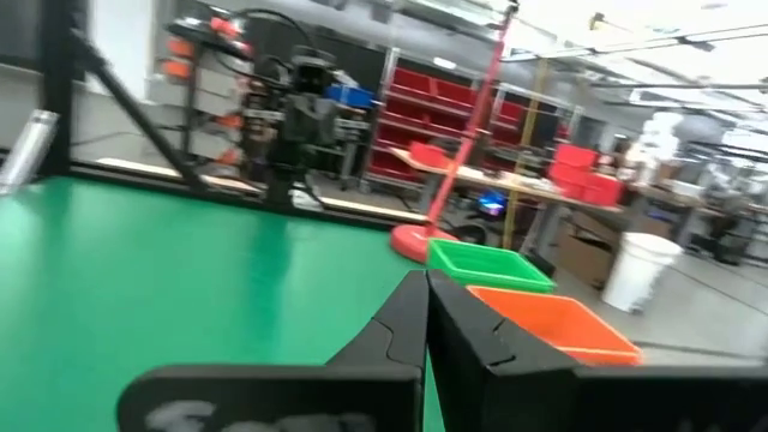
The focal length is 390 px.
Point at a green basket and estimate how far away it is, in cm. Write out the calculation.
Location: (486, 262)
Opposite edges: (427, 257), (547, 277)
Size in the image = sqrt((547 - 427)^2 + (277 - 257)^2) = 122 px
Actual size: about 16.6 cm
Distance from the camera = focal length * actual size / size in the image = 390 * 16.6 / 122 = 53.1 cm
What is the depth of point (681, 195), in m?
3.416
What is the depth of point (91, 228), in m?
0.489
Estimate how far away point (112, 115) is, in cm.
328.8
